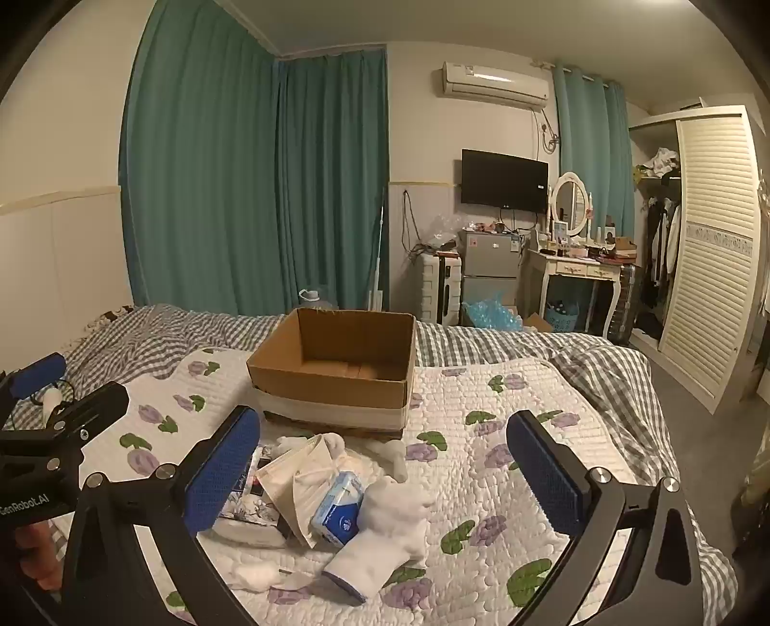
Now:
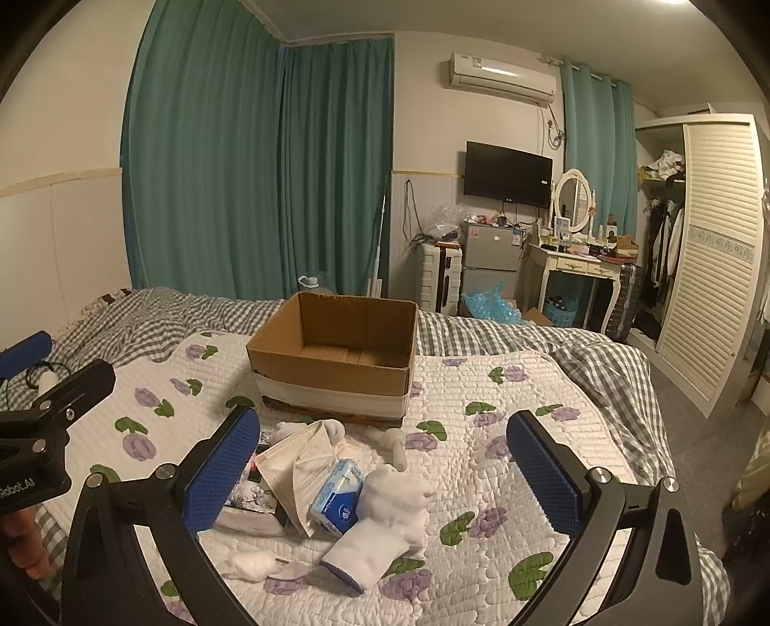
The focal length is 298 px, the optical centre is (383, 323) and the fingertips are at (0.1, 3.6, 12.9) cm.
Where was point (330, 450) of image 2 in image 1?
[330, 464]
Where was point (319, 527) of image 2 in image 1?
[320, 538]
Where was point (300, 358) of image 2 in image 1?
[300, 373]
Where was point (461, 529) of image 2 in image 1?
[461, 538]
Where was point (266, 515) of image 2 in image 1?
[269, 527]
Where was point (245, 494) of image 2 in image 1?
[247, 507]
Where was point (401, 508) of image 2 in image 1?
[401, 519]
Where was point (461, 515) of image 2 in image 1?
[461, 524]
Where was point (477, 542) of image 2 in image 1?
[477, 550]
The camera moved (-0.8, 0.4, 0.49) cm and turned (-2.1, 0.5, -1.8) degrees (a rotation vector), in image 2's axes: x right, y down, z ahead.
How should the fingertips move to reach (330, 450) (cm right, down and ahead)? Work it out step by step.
Match in image 1: (330, 464)
Lens distortion: small
With the camera's turn undone = (330, 464) rotated by (2.1, -0.5, 1.8) degrees = (324, 449)
Shift in x = 324 - 330 = -6 px, too small to triangulate
Estimated depth ~ 29.3 cm
Right of the camera ~ -5.6 cm
Down from the camera ~ 13.6 cm
From the fingertips = (right, down, depth) - fingertips = (-5.6, 13.6, 29.3) - (0.1, 3.6, 12.9) = (-5.7, 10.0, 16.4) cm
Between the fingers? no
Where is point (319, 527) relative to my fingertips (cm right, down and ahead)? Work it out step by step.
Match in image 1: (320, 538)
Lens distortion: too large to triangulate
Estimated depth ~ 23.8 cm
Right of the camera ~ -6.4 cm
Down from the camera ~ 20.1 cm
From the fingertips = (right, down, depth) - fingertips = (-6.4, 20.1, 23.8) - (0.1, 3.6, 12.9) = (-6.5, 16.5, 10.9) cm
Between the fingers? no
